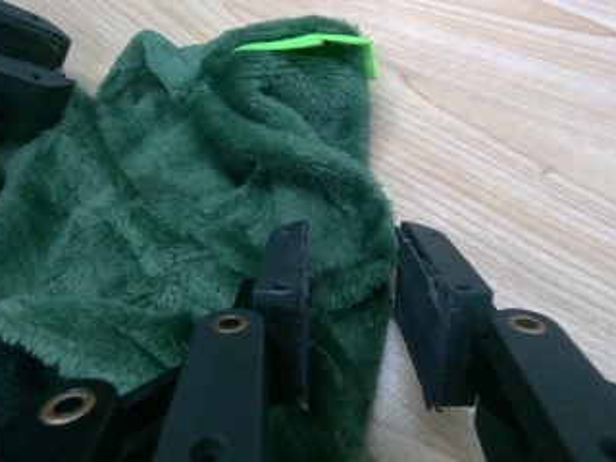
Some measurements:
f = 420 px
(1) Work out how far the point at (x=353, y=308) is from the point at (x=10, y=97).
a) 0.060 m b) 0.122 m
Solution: b
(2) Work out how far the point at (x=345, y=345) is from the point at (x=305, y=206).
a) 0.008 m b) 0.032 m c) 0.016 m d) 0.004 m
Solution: b
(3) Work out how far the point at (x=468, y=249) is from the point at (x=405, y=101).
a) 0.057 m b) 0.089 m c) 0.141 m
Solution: a
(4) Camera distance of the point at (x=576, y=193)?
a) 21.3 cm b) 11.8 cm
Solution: b
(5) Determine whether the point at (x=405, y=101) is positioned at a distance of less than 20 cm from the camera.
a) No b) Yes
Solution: b
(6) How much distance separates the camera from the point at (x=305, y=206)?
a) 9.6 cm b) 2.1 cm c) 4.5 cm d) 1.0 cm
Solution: a
